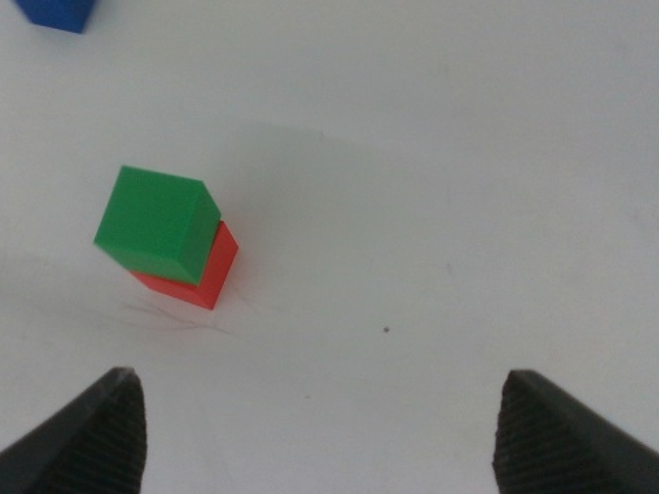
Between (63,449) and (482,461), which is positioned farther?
(482,461)

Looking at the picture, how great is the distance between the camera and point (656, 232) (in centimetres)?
44.3

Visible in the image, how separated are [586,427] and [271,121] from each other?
1.380 ft

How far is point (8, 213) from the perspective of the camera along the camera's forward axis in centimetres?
47.3

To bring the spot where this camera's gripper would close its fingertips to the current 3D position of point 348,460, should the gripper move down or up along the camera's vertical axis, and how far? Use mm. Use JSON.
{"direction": "down", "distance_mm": 105}

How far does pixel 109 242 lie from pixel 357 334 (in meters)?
0.178

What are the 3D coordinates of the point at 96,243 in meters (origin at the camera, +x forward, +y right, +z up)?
(0.343, -0.131, 0.002)

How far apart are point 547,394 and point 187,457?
345mm

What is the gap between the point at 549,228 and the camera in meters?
0.447

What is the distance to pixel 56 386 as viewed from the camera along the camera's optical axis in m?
0.426

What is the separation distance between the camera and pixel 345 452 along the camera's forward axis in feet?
1.320

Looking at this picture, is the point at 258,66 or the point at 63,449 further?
the point at 258,66

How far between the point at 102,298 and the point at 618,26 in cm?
44.4

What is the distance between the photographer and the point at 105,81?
508 mm

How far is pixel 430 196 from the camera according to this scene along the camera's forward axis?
46.0 centimetres

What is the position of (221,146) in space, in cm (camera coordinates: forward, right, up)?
(48.3, -8.4, 7.9)

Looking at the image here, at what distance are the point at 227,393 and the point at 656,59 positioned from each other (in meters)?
0.403

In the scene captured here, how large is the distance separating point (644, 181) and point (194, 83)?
34.6 centimetres

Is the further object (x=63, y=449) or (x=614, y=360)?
(x=614, y=360)

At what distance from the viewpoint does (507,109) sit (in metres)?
0.480

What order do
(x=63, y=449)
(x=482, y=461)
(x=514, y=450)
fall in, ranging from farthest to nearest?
(x=482, y=461), (x=514, y=450), (x=63, y=449)

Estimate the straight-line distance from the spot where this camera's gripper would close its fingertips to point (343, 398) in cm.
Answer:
30.3

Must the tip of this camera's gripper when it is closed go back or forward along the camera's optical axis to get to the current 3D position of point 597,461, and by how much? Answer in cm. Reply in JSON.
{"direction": "back", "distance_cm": 3.2}

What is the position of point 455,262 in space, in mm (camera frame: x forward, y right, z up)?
(442, 87, -11)

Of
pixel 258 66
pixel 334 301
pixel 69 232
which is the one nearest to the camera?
pixel 334 301

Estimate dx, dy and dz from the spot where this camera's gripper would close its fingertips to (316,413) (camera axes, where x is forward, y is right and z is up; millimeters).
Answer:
(292, -7, -79)

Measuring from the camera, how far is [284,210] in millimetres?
461
